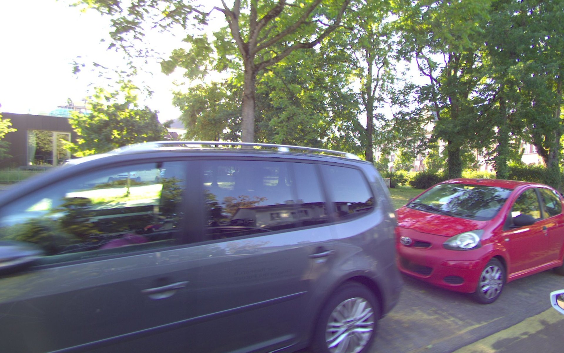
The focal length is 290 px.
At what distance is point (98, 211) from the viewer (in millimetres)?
2705

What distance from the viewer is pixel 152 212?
9.56 feet

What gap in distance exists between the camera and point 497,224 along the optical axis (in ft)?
12.0

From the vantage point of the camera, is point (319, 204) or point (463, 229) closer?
point (319, 204)

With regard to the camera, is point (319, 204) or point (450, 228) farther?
point (450, 228)

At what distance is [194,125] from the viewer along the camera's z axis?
26035mm

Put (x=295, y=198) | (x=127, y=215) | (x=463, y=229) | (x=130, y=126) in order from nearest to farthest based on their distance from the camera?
1. (x=295, y=198)
2. (x=127, y=215)
3. (x=463, y=229)
4. (x=130, y=126)

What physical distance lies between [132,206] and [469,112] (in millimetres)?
19881

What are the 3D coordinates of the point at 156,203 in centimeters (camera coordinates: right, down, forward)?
(-122, 23, 277)

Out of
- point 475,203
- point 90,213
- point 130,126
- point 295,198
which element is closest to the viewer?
point 295,198

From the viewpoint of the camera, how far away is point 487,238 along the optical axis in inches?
138

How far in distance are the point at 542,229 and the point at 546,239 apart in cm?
19

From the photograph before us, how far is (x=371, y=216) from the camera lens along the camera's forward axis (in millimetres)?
2388

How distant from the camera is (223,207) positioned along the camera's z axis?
123 inches

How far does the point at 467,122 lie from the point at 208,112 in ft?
58.0

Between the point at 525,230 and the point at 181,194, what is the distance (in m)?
4.53

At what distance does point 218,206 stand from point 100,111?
1336cm

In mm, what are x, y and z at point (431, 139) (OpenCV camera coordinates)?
(7732, -1951, 15205)

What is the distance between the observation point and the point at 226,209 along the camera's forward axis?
320cm

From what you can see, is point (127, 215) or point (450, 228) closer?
point (127, 215)

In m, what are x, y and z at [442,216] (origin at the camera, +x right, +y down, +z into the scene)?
(2.15, 0.48, 3.92)

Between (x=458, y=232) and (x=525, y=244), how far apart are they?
4.01ft

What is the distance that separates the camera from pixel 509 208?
3746 millimetres
